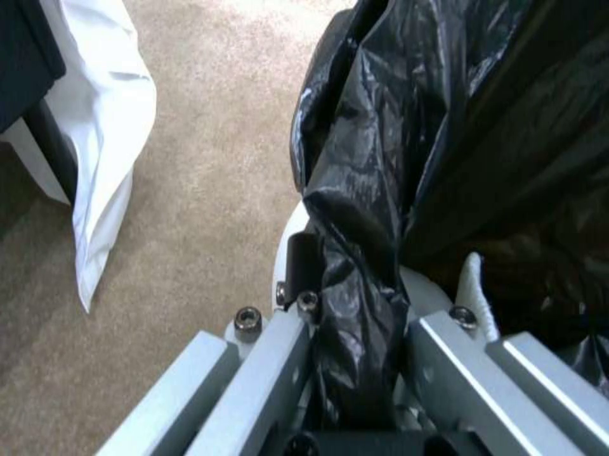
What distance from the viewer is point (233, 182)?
1.720 ft

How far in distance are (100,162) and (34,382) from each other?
8.05 inches

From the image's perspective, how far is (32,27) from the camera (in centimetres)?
27.5

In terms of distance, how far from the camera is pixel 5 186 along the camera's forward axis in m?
0.462

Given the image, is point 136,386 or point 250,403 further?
point 136,386

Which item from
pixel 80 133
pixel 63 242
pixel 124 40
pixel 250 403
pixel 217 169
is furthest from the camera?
pixel 217 169

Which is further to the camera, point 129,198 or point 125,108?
point 129,198

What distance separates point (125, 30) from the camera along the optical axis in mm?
329

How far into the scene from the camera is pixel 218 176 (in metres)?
0.527

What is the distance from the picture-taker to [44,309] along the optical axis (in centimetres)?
39.0

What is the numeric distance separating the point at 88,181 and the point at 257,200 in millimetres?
233

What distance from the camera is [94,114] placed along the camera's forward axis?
0.375 meters

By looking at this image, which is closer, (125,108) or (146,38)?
(125,108)

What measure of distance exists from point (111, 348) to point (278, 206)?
0.901ft

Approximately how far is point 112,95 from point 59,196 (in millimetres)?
151

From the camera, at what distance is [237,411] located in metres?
0.070

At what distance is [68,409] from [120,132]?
0.246m

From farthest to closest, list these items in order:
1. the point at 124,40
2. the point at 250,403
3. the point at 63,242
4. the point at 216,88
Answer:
the point at 216,88, the point at 63,242, the point at 124,40, the point at 250,403

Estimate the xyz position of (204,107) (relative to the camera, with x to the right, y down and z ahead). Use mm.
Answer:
(-194, -175, 600)

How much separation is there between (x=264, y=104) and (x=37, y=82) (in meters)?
0.386

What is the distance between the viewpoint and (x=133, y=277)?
1.395 ft

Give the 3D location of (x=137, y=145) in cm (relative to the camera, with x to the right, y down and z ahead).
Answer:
(-20.2, -7.4, 37.3)

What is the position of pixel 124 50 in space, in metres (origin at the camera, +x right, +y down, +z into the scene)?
(-0.193, -0.143, 0.330)
